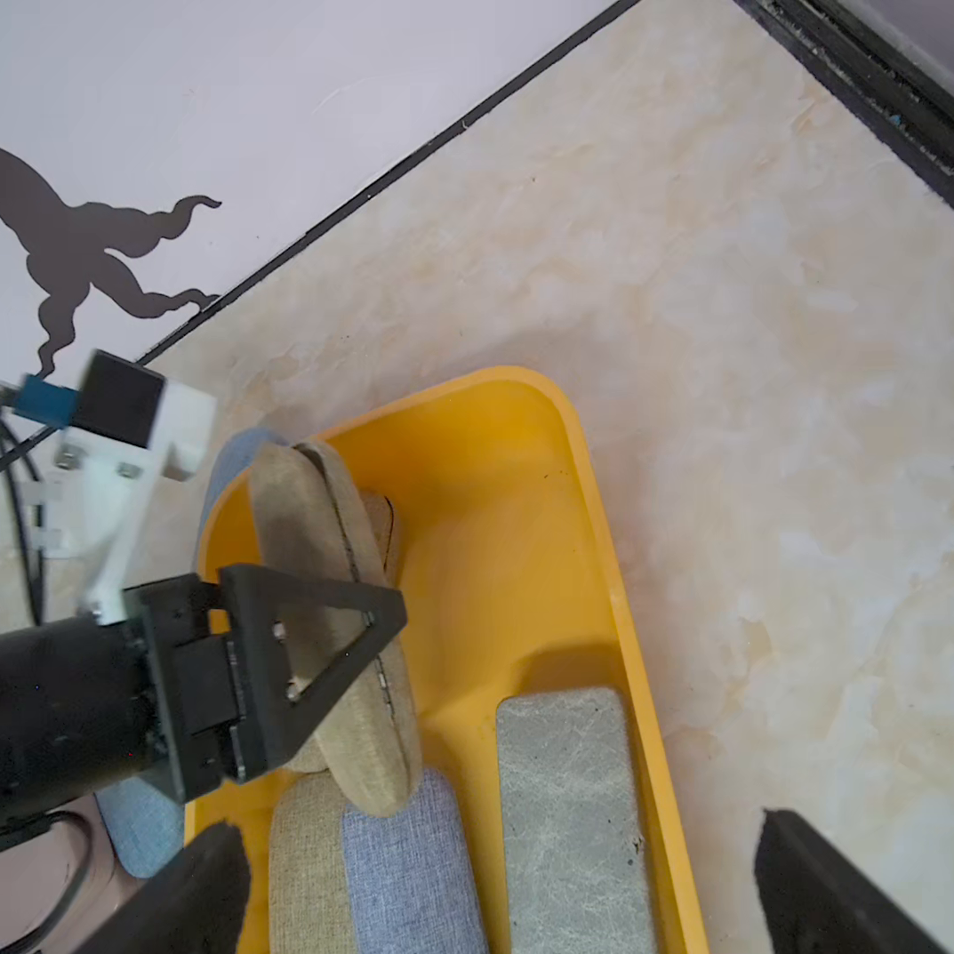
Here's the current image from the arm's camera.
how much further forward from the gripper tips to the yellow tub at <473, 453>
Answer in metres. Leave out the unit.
0.303

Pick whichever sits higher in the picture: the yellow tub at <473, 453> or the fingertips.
the yellow tub at <473, 453>

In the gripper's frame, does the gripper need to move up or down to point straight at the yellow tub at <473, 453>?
down

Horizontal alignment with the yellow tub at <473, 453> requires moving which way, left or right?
left

